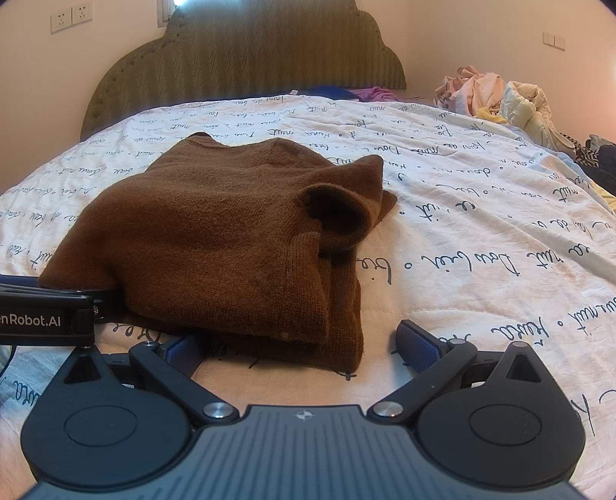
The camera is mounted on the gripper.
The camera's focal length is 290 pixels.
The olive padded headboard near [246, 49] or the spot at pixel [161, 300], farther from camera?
olive padded headboard near [246, 49]

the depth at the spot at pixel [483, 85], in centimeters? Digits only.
75.4

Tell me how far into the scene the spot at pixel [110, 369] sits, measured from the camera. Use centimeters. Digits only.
6.5

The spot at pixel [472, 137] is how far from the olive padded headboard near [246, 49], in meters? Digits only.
1.062

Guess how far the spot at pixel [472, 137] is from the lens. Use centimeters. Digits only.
45.9

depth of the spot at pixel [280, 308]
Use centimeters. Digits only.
11.2

